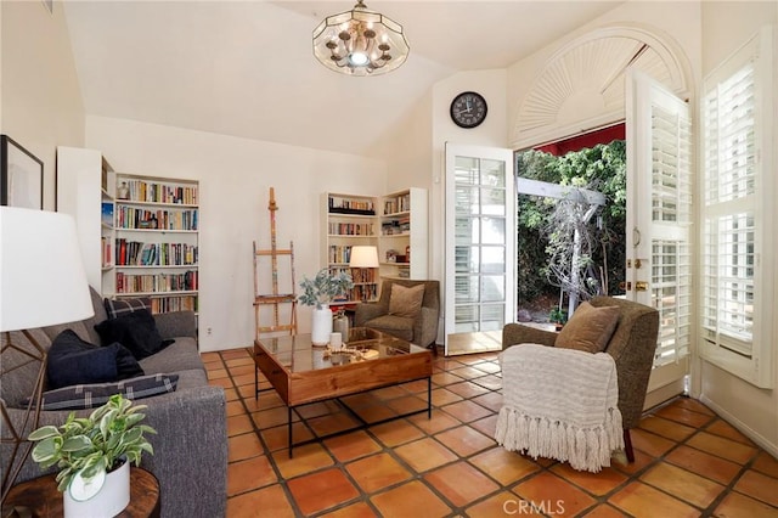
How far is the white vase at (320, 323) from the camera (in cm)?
264.1
